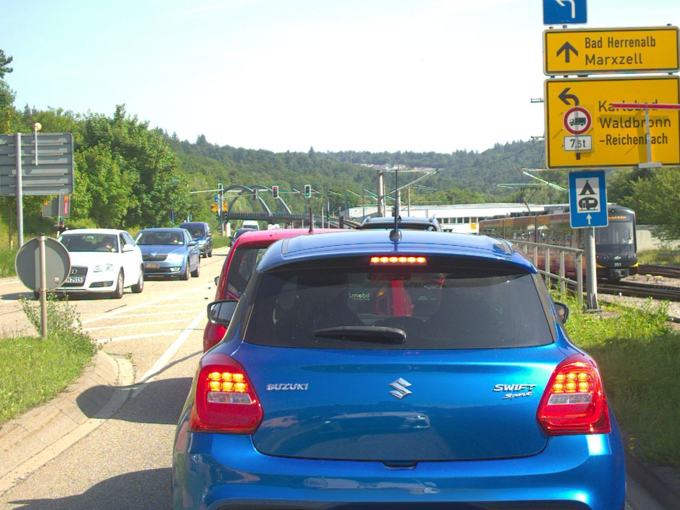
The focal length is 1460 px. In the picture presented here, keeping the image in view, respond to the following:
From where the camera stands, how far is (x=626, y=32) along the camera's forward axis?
19115 mm

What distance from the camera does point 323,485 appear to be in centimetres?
521

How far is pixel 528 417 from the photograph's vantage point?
207 inches

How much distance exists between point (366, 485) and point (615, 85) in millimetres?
14689

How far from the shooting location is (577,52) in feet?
62.9

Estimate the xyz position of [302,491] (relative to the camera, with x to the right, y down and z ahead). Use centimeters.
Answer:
(-13, 84, 519)

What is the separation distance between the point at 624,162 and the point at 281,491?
14621 mm

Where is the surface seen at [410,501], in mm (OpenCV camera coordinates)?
(252, 877, 5216)

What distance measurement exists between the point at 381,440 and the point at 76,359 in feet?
28.2

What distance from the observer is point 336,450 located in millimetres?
5255

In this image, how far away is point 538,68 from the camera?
19.2 m

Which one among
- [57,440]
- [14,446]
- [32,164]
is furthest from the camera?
[32,164]

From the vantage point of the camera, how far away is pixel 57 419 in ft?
34.4

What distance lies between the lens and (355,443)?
5.24 meters

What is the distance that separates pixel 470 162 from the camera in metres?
19.3

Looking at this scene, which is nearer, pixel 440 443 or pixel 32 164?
pixel 440 443

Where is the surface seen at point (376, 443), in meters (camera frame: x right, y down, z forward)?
(0.13, 0.67, 5.23)

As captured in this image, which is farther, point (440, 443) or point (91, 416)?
point (91, 416)

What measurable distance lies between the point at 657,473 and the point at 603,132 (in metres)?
11.3

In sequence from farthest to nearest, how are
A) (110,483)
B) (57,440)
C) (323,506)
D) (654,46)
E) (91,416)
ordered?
(654,46), (91,416), (57,440), (110,483), (323,506)

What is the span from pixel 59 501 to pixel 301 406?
3.30 m

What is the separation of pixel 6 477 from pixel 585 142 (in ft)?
39.6
